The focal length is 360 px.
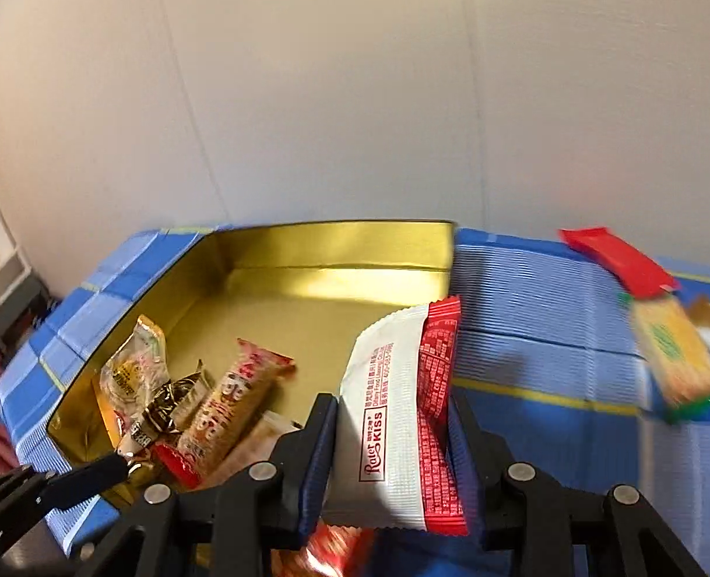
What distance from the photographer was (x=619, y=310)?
22.6cm

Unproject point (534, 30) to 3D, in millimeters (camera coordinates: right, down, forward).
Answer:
(151, -236, 228)

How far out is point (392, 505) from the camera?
0.277ft

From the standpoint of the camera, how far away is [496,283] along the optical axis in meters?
0.283

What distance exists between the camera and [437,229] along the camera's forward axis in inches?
11.09

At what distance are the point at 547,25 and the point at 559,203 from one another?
0.607 feet

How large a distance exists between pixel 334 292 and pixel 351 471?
0.235 metres

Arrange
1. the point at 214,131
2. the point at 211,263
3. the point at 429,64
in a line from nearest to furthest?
the point at 429,64 < the point at 211,263 < the point at 214,131

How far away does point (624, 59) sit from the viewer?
0.202 metres

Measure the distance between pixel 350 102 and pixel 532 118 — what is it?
7.46 inches

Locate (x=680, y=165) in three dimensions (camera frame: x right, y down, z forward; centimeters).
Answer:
(31.2, -13.0, 22.6)

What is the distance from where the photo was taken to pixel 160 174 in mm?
546

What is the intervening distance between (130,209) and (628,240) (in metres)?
0.858

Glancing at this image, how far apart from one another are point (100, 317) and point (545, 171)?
0.577 m

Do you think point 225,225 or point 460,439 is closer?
point 460,439

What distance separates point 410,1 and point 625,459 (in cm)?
40.2

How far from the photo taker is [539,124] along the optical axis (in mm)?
283

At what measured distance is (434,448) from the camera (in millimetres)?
91

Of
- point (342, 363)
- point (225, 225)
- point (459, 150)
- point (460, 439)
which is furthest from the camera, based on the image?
point (225, 225)

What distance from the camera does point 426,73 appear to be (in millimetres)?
301

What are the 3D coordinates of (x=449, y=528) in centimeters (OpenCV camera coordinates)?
(2.4, 6.4, 7.8)

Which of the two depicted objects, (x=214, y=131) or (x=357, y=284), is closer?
(x=357, y=284)

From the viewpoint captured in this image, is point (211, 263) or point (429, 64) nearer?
point (429, 64)
